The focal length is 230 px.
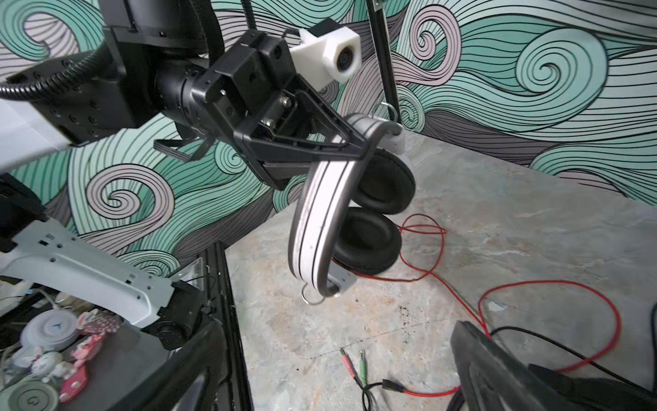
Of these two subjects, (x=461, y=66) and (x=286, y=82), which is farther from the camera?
(x=461, y=66)

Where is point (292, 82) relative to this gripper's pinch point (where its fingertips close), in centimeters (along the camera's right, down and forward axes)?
(-3.3, -13.3, 7.5)

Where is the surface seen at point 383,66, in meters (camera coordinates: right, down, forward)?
(0.151, -0.419, 0.763)

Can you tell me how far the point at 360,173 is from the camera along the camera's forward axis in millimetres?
157

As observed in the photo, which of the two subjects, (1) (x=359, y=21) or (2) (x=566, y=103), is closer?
(2) (x=566, y=103)

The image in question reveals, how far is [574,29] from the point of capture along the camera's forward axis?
375 mm

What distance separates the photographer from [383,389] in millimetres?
339

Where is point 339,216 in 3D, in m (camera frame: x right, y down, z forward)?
(0.001, 0.010, 0.160)

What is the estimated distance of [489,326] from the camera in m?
0.347

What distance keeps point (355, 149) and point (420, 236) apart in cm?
39.4

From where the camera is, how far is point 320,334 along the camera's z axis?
0.428m

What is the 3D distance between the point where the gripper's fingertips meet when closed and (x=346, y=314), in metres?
0.373

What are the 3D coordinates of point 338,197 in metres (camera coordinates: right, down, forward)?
(0.001, -0.003, 0.157)

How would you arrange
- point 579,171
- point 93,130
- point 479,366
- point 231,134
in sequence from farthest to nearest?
point 579,171 > point 93,130 > point 231,134 > point 479,366

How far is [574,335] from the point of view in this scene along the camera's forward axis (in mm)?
308

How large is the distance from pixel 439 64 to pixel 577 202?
1.394ft

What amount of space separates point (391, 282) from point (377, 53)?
0.663m

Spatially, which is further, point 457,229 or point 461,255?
point 457,229

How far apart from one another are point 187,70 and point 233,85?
0.246ft

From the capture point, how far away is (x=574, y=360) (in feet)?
0.958

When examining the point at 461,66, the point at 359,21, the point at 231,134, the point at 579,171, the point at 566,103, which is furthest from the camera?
the point at 359,21

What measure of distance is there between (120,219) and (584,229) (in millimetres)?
1006

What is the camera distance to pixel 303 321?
456 mm

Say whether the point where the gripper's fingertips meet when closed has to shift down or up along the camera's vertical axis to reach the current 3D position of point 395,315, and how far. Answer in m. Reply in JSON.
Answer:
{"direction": "down", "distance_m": 0.135}

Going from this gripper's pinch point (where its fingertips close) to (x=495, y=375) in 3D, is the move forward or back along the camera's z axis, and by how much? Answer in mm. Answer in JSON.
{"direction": "back", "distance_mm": 20}

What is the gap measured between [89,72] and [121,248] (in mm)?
637

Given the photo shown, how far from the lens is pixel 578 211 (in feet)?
1.376
